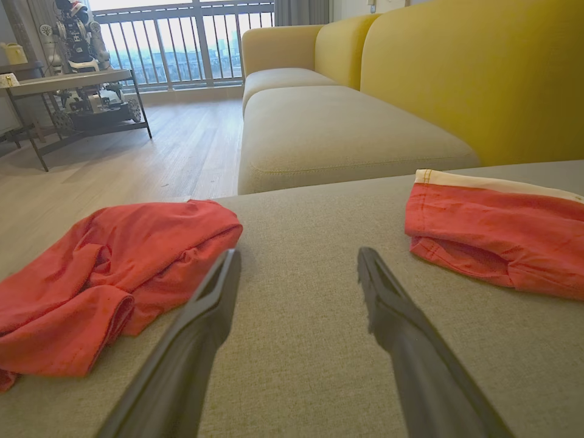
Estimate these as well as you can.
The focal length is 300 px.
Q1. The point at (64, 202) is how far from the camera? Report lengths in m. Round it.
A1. 1.35 metres

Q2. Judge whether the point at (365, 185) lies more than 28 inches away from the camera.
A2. nope

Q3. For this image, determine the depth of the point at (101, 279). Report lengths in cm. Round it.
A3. 25 centimetres

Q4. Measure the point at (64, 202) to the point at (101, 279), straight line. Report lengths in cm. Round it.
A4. 141 centimetres

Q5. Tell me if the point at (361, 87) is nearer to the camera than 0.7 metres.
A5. nope

